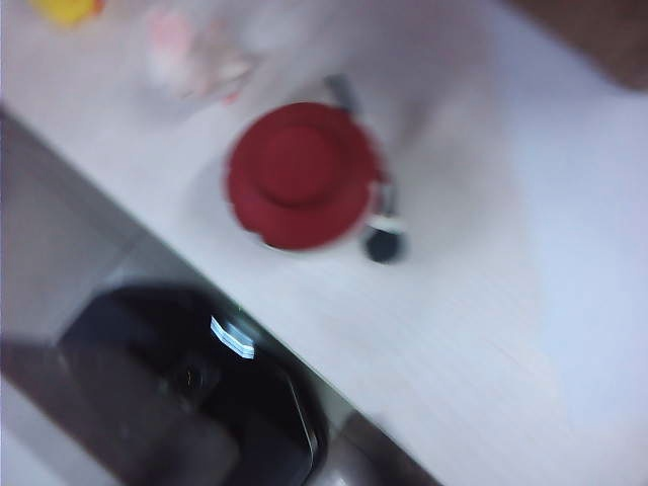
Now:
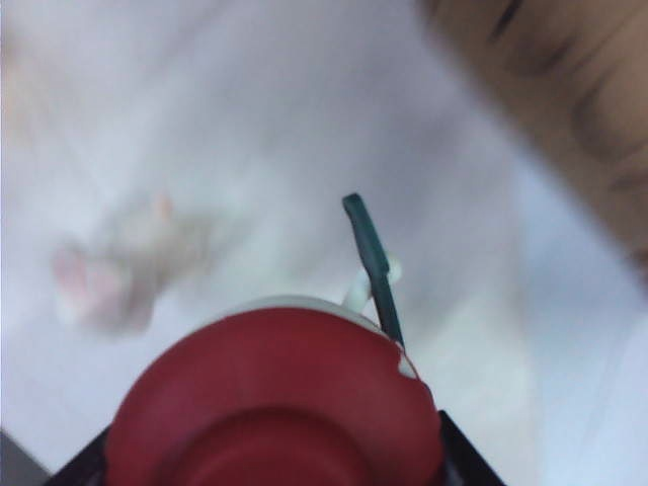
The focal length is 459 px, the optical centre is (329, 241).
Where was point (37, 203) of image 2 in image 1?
[136, 53]
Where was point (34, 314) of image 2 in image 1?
[135, 126]
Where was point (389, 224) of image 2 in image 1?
[387, 49]
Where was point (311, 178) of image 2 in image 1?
[325, 21]
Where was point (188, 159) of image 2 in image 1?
[236, 16]
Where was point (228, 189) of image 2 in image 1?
[264, 34]
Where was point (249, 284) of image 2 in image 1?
[282, 99]
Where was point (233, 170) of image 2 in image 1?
[268, 21]
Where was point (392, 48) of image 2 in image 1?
out of view
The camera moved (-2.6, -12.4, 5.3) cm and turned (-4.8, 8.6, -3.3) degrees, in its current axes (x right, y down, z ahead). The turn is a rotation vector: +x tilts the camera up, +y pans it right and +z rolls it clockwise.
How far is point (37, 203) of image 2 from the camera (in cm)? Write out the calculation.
Match in image 1: (136, 53)
Lens distortion: small
Without the rotation = (136, 53) rotated by (4.8, -8.6, 3.3) degrees = (52, -26)
Shift in y = -26 − 203 = -229 px
Pixels from centre = -26 − 241 = -267 px
Depth = (focal length × move down − pixels from centre × move ahead) ÷ shift = (459 × (-12.4) − (-267) × 5.3) ÷ (-229) = (-5691.6 − (-1415.1)) ÷ (-229) = -4276.5 ÷ (-229) = 18.7 cm
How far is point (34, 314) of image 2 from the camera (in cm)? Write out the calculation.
Match in image 1: (135, 126)
Lens distortion: small
Without the rotation = (135, 126) rotated by (4.8, -8.6, 3.3) degrees = (50, 58)
Shift in y = 58 − 314 = -256 px
Pixels from centre = 58 − 241 = -183 px
Depth = (focal length × move down − pixels from centre × move ahead) ÷ shift = (459 × (-12.4) − (-183) × 5.3) ÷ (-256) = (-5691.6 − (-969.9)) ÷ (-256) = -4721.7 ÷ (-256) = 18.4 cm
